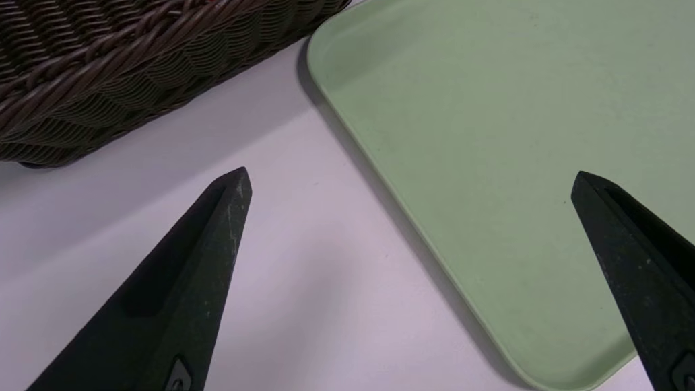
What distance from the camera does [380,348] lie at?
237 mm

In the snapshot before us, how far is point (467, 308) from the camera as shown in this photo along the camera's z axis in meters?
0.241

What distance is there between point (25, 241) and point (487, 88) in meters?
0.297

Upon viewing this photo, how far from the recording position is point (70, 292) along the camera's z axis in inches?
10.01

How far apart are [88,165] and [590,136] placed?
1.037ft

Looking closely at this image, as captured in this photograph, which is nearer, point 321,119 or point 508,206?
point 508,206

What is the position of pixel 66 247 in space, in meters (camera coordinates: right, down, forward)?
(-0.163, 0.031, 0.262)

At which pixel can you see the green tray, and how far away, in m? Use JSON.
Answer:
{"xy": [552, 122], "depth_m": 0.271}

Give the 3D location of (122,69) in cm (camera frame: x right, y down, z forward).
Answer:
(-9.3, -5.2, 18.5)

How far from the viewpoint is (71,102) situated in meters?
0.199

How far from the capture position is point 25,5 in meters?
0.294

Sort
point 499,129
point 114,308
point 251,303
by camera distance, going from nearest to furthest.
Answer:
point 114,308
point 251,303
point 499,129

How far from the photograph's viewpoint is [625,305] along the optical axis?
94 millimetres

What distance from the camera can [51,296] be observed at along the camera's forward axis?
0.834ft

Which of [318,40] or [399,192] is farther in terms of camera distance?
[318,40]

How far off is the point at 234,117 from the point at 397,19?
0.424 feet

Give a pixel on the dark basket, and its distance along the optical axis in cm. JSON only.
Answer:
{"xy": [81, 81], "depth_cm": 18.0}

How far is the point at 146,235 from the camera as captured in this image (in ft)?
0.861

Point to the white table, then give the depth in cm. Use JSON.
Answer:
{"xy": [270, 303], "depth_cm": 24.7}

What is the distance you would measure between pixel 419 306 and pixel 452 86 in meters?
0.143
